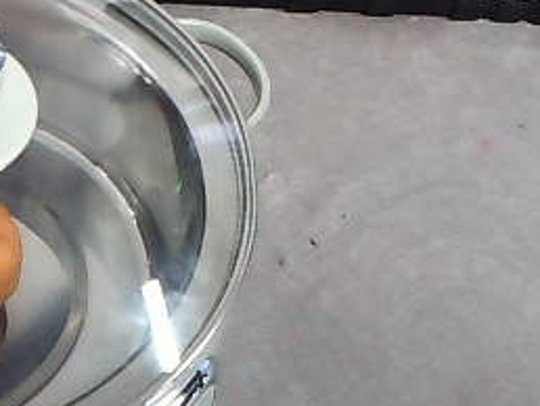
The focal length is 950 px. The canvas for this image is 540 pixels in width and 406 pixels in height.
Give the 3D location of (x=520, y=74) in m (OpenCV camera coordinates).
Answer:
(0.183, -0.094, 0.684)

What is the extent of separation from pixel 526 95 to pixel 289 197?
22.1cm

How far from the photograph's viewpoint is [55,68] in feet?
1.430

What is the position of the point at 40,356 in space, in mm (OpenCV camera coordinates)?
(-99, 66, 421)

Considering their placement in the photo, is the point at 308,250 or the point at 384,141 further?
the point at 384,141

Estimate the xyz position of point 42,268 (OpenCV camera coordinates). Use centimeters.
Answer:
(-10.7, 3.1, 45.7)

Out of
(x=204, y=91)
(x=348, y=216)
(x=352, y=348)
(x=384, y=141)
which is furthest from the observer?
(x=384, y=141)

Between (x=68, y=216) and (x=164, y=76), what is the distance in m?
0.097

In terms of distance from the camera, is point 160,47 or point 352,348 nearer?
point 160,47

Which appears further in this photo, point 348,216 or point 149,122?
point 348,216

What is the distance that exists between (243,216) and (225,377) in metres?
0.136

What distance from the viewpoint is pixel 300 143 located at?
58.5 centimetres

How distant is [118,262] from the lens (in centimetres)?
45.8

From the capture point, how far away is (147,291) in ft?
1.459

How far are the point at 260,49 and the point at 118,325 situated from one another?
255 millimetres

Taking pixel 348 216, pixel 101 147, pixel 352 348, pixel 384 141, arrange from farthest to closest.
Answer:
1. pixel 384 141
2. pixel 348 216
3. pixel 352 348
4. pixel 101 147

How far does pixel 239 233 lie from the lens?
1.201 ft

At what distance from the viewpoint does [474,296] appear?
0.550 m

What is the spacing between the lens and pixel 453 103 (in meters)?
0.646

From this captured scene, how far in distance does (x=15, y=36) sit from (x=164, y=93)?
0.071 meters

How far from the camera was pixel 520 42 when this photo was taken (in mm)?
708

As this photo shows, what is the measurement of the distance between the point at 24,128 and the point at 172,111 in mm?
100

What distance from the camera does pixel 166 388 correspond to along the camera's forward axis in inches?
12.86
